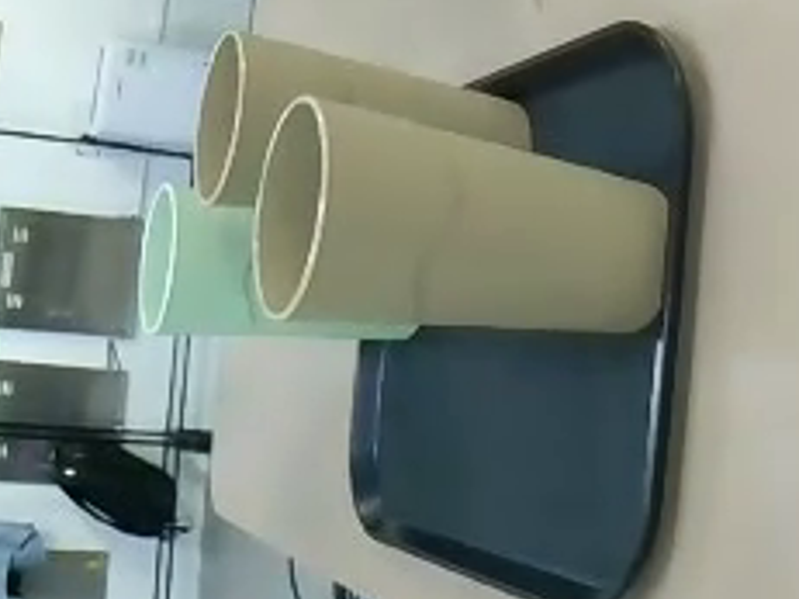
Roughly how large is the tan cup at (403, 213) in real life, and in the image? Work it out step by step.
Real size ≈ 16.8 cm
Edge pixels: (258, 207), (666, 226)
Size in the image = √((666 - 258)² + (226 - 207)²) = 408 px
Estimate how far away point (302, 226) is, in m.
0.508
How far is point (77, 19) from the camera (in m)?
4.142
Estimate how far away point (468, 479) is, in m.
0.676
